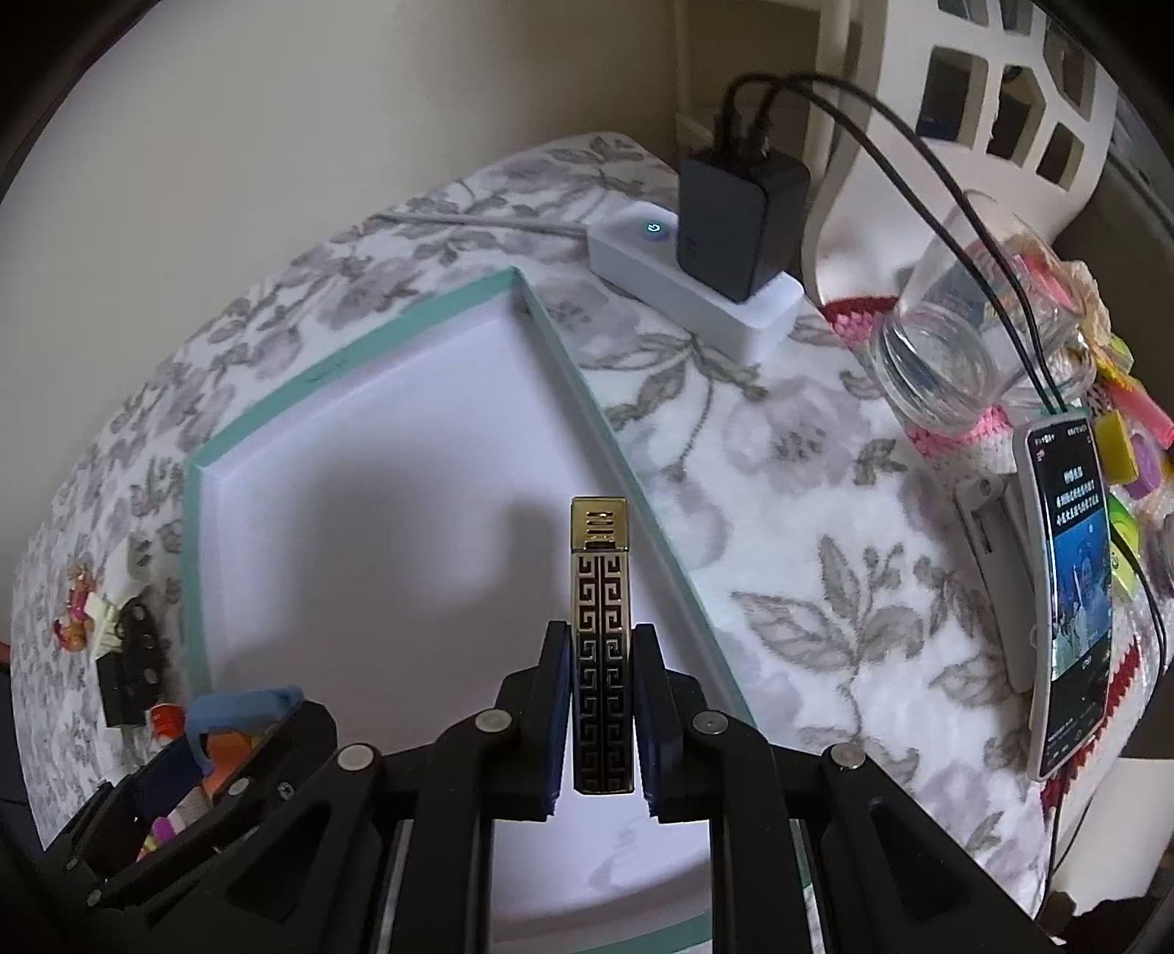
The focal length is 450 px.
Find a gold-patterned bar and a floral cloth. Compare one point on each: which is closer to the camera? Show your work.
Gold-patterned bar: at (601, 617), depth ≈ 11.2 cm
Floral cloth: at (813, 531), depth ≈ 16.9 cm
Depths: 11.2 < 16.9
Closer to the camera: gold-patterned bar
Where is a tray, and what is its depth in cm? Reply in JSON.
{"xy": [376, 555], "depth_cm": 18.4}
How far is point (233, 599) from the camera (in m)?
0.185
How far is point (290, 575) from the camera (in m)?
0.185
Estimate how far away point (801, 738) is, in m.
0.142
